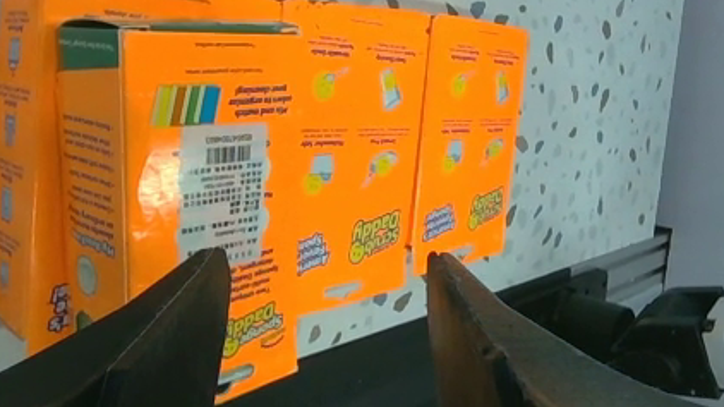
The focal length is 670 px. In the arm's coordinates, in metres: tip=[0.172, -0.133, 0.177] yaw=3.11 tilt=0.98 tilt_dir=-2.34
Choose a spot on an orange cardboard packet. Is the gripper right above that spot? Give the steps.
Orange cardboard packet: pixel (174, 110)
Spot straight below the gripper: (142, 196)
Gap right in the picture: about 0.011 m
Gap up in the picture: about 0.025 m
Picture right, in the arm's axes = (cos(yaw), sin(yaw)) = (cos(3.11), sin(3.11)) = (-1.000, 0.032)
Picture up, in the arm's axes = (-sin(yaw), cos(yaw)) = (-0.032, -1.000)
Move = gap right * picture right + gap up * picture up = 0.011 * (-1.000, 0.032) + 0.025 * (-0.032, -1.000) = (-0.012, -0.025) m
Goal = tip + move = (0.172, -0.133) + (-0.012, -0.025) = (0.160, -0.158) m
Distance to move = sqrt((-0.012)^2 + (-0.025)^2) = 0.028 m
Lined up (within 0.02 m)? 0.028 >= 0.02, so no
